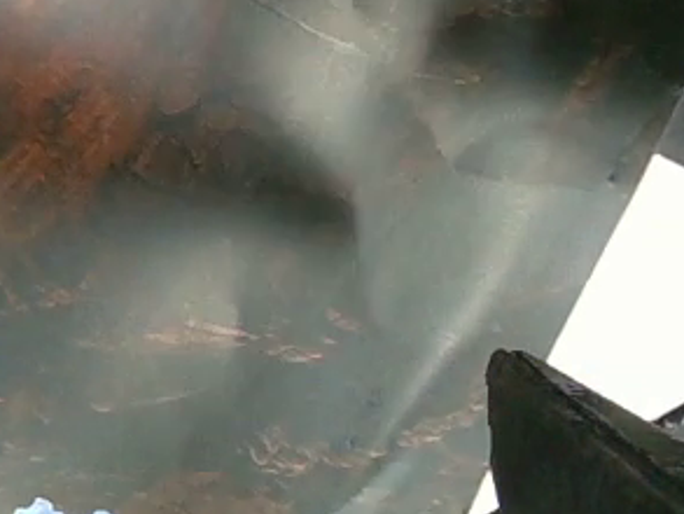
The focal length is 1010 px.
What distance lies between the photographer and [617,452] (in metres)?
0.11

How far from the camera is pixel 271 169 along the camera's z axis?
0.18 meters

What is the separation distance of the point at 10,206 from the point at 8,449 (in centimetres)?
4.7

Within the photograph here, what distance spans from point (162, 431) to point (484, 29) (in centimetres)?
9.4

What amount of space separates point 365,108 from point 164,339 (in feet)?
0.18

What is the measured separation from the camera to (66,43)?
0.460 feet

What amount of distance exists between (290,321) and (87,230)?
0.05 m

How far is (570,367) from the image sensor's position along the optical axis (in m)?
0.32

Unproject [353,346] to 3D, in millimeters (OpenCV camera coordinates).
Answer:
(2, 18, 208)

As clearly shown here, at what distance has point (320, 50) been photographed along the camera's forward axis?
0.17 meters

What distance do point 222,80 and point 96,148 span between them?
0.95 inches

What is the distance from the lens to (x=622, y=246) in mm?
307

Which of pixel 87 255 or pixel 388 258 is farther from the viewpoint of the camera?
pixel 388 258

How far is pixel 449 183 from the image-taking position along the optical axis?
0.20 metres

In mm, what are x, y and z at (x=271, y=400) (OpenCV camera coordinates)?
(-15, 29, 205)

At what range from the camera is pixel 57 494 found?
0.18 m

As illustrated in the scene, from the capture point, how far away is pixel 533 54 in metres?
0.18

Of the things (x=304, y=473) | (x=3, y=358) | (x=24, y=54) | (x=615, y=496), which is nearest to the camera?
(x=615, y=496)

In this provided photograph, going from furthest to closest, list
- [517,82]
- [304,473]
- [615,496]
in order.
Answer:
1. [304,473]
2. [517,82]
3. [615,496]

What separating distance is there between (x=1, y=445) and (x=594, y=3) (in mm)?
126

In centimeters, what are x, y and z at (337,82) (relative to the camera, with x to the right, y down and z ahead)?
(-0.1, -3.0, 17.4)

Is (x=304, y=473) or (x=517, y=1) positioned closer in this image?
(x=517, y=1)

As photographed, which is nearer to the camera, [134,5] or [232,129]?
[134,5]
